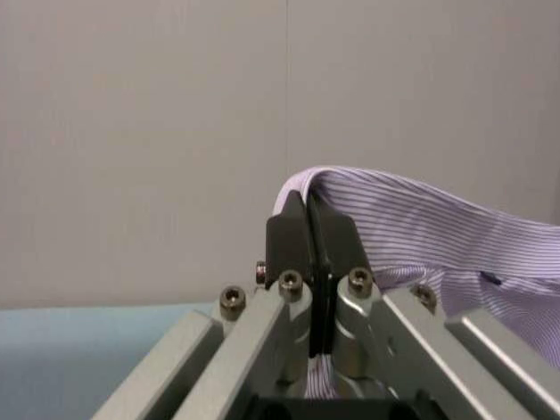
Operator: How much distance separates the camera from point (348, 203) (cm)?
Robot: 15.9 cm
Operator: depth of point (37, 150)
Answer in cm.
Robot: 62.4 cm
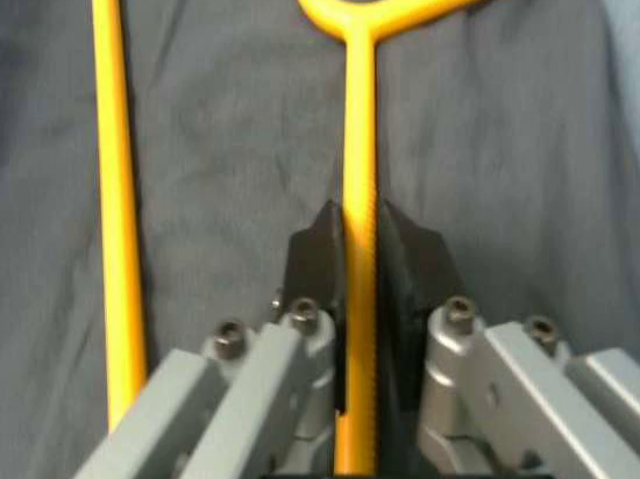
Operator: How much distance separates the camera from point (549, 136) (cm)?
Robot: 13.1 cm
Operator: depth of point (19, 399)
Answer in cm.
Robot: 12.7 cm
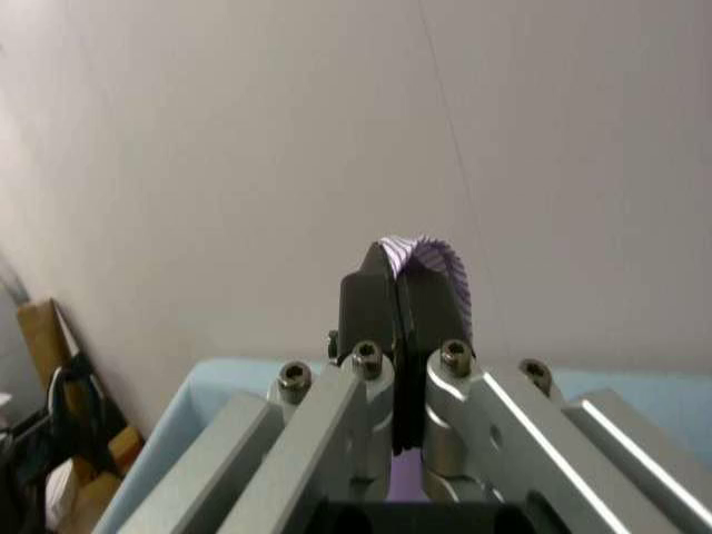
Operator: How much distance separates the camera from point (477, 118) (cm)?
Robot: 52.7 cm
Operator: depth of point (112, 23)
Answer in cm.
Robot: 103.3 cm
